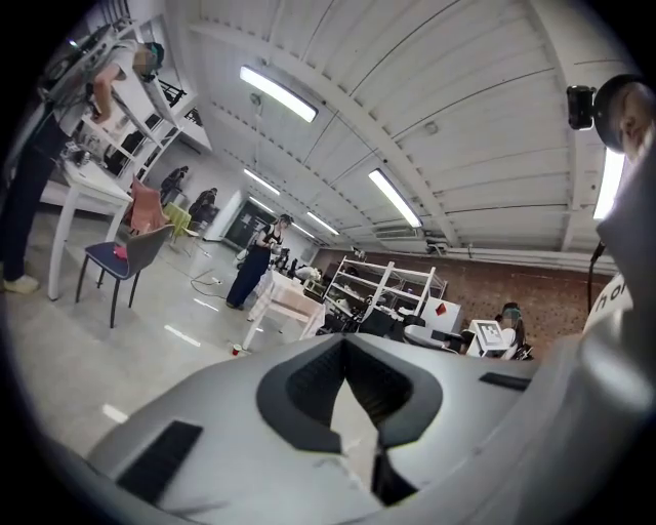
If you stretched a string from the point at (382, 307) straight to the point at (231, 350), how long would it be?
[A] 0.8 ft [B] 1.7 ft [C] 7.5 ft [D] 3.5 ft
C
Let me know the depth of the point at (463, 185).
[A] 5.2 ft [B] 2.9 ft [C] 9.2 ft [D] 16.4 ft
A
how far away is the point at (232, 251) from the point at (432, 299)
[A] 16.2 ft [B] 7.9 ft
A
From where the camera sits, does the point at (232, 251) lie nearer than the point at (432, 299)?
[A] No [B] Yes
A
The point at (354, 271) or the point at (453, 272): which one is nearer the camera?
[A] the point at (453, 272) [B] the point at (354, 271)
A
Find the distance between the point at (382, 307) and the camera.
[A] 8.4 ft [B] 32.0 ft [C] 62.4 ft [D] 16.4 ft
A
